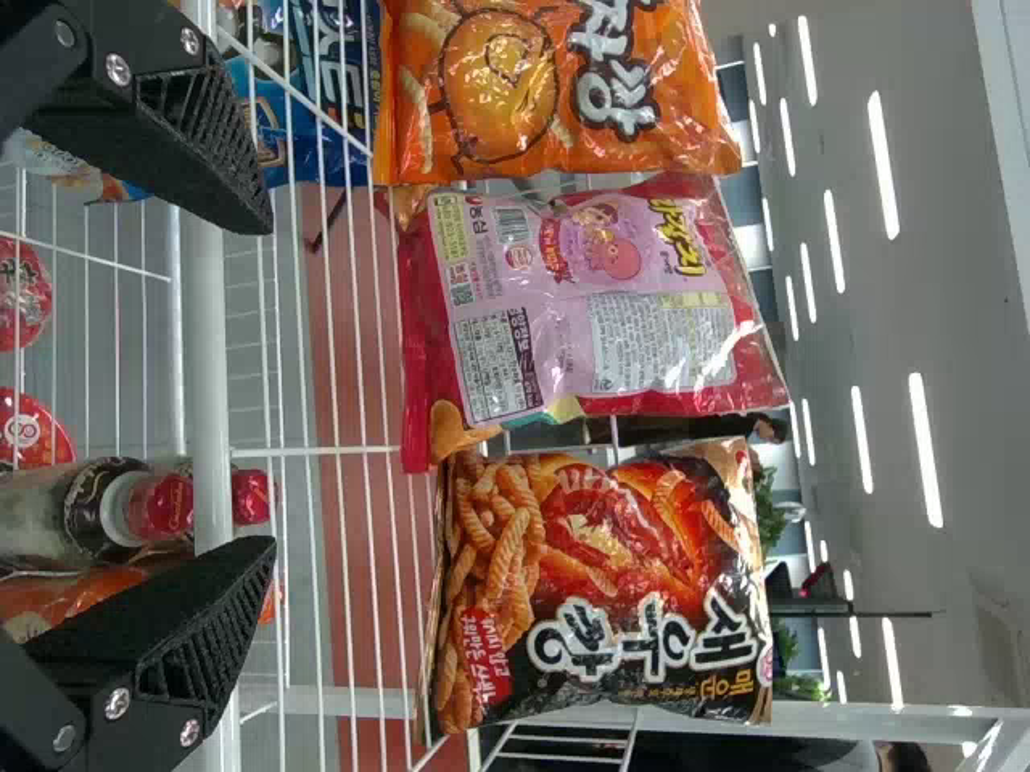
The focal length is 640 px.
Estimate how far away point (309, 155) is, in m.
0.423
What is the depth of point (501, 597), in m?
0.346
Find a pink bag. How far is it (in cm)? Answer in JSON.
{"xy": [564, 306], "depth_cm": 34.5}
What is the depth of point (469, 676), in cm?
34.2
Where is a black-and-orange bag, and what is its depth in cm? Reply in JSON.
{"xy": [604, 586], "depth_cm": 34.7}
